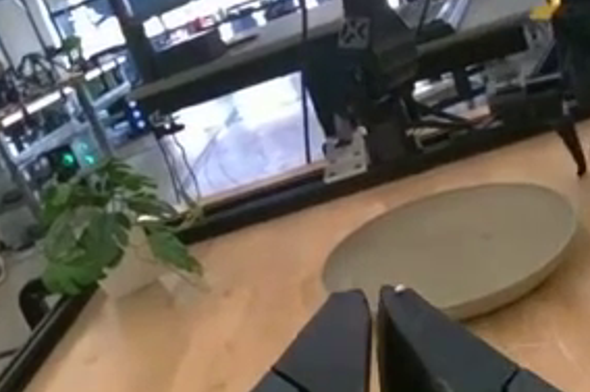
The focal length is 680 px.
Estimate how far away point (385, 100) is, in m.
0.735
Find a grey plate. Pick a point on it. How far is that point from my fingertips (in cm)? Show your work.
Where the fingertips would meet: at (365, 304), depth ≈ 11.0 cm
Grey plate: at (470, 243), depth ≈ 53.2 cm
Forward = object depth - fingertip depth = 53.2 - 11.0 = 42.2 cm
Right of the fingertips ≈ 12.2 cm
Down from the fingertips ≈ 2.6 cm
Total distance = √(forward² + right² + down²) = √(42.2² + 12.2² + 2.6²) = 44.0 cm
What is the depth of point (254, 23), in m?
1.351
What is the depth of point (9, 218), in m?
3.816
